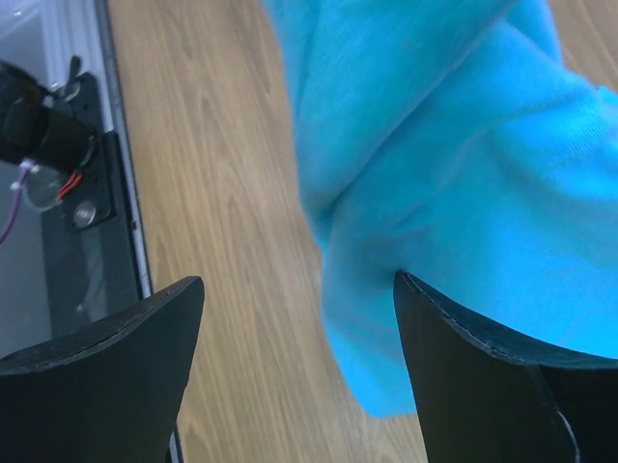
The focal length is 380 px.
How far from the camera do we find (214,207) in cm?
37.8

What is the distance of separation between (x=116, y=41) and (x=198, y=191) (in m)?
0.248

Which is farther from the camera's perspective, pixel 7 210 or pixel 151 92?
pixel 7 210

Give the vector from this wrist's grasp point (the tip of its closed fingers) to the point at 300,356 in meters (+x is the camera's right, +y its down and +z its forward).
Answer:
(-0.003, 0.085, 0.175)

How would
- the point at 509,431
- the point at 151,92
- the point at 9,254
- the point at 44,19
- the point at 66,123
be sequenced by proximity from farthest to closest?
the point at 44,19 > the point at 9,254 > the point at 151,92 > the point at 66,123 > the point at 509,431

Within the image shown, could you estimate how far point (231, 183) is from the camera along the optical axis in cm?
37.5

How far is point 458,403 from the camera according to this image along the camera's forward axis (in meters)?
0.086

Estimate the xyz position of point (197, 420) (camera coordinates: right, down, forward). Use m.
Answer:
(-0.105, 0.172, 0.349)

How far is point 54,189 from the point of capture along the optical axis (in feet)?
1.506

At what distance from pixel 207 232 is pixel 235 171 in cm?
6.7

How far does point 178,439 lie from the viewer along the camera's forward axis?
13.92 inches

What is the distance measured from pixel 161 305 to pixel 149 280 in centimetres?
31.2

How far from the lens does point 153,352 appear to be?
4.02 inches

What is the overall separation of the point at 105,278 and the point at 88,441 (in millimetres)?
381

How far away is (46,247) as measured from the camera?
1.479 ft

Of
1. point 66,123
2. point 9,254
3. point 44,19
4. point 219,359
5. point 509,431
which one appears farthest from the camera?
point 44,19

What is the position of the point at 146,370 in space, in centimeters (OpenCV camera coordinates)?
(-4.3, 3.5, 9.8)

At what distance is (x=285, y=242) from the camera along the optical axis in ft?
1.130

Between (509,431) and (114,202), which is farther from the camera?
(114,202)

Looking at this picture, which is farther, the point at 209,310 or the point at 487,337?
the point at 209,310

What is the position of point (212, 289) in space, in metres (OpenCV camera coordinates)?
(-0.094, 0.053, 0.365)

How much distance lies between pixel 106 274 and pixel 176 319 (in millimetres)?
342

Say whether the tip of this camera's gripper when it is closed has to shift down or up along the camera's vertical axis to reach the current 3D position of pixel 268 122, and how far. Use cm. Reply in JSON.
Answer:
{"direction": "up", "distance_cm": 12.8}

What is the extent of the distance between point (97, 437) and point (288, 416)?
0.884 ft

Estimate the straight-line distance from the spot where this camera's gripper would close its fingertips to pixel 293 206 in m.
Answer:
0.203

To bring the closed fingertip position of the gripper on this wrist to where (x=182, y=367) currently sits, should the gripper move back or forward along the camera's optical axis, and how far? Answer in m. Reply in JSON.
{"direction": "back", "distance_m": 0.024}

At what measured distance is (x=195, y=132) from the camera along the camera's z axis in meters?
0.401
